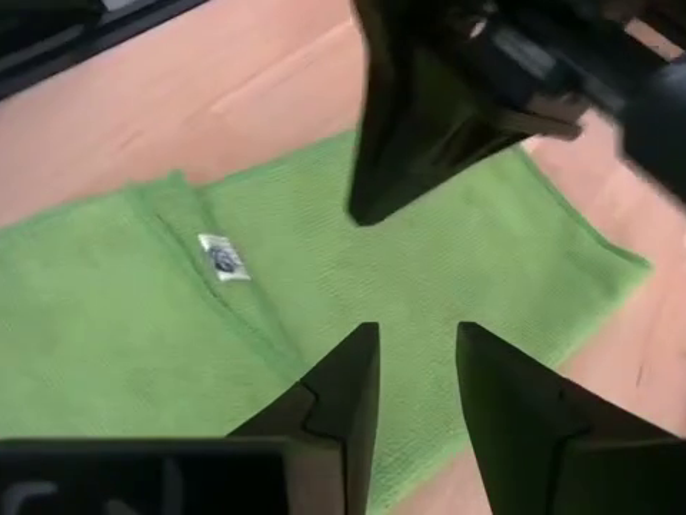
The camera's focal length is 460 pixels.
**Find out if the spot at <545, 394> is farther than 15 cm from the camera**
No

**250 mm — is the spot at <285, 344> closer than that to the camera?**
Yes

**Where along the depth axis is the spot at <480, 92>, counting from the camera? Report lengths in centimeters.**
11.5 cm

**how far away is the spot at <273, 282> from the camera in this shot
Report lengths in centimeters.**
19.6 cm

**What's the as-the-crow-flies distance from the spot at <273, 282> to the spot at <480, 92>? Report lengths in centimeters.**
11.5 cm

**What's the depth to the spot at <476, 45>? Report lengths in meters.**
0.113 m

